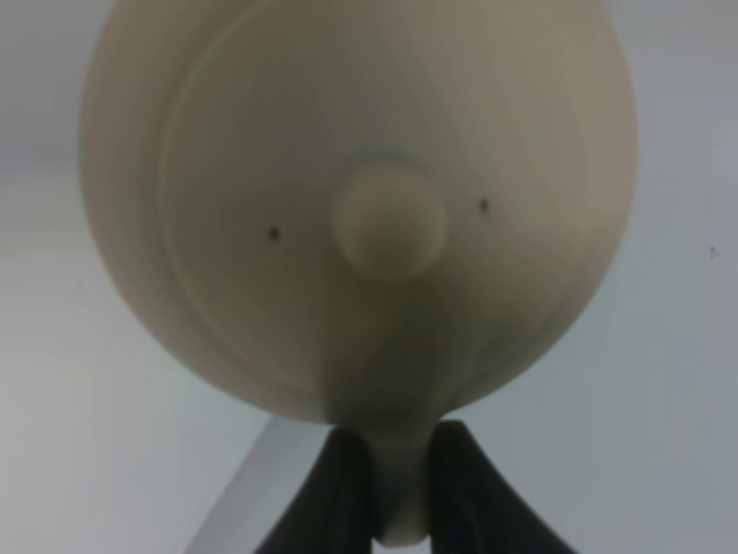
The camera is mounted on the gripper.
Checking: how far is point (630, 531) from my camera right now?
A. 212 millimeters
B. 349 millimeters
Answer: B.
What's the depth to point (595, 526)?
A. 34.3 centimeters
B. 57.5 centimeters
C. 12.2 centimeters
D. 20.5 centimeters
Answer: A.
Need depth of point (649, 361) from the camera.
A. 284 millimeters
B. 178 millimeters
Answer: A.
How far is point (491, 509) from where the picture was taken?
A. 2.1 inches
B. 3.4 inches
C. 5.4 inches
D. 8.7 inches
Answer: B.
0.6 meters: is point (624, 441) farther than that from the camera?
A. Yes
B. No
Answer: B.
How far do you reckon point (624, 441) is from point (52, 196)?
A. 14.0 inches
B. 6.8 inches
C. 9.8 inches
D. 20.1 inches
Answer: C.
